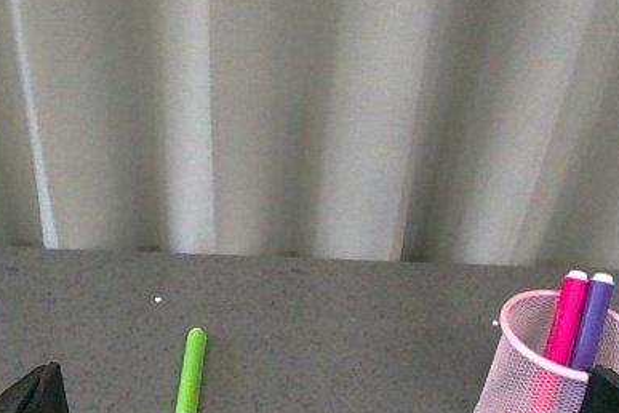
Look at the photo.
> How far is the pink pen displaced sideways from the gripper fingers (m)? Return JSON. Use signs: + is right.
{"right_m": 0.173}
